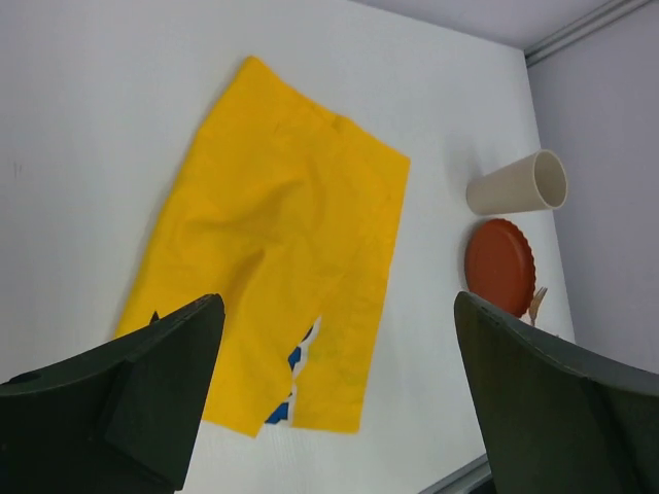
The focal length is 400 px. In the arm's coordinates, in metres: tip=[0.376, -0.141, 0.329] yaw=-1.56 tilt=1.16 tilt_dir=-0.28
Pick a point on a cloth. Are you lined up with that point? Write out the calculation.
Cloth: at (278, 220)
Going straight down, the gripper lands at: (176, 318)
Error right in the picture: about 0.105 m
Error up in the picture: about 0.116 m
Picture right, in the arm's axes = (cos(yaw), sin(yaw)) = (cos(-1.56), sin(-1.56)) = (0.011, -1.000)
Picture up, in the arm's axes = (-sin(yaw), cos(yaw)) = (1.000, 0.011)
Move = error right * picture right + error up * picture up = 0.105 * (0.011, -1.000) + 0.116 * (1.000, 0.011) = (0.117, -0.104) m
New position = tip + move = (0.376, -0.141) + (0.117, -0.104) = (0.493, -0.245) m
Distance to move = sqrt(0.117^2 + (-0.104)^2) = 0.157 m
Lined up (within 0.02 m)? 0.157 >= 0.02, so no
